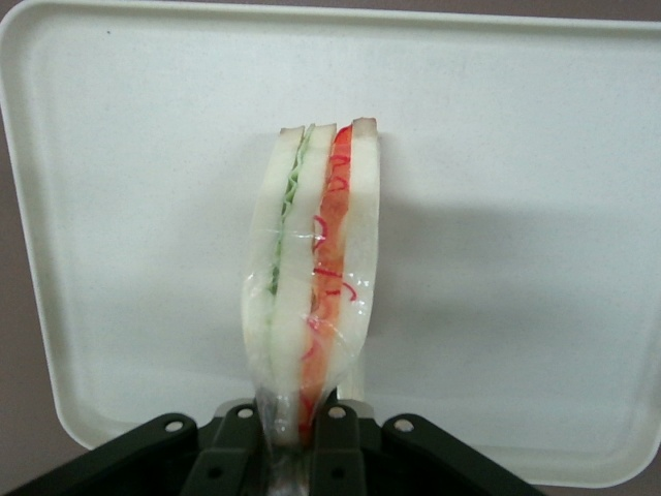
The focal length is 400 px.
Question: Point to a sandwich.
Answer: x=315, y=279

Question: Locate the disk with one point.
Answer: I don't see any disk in this image.

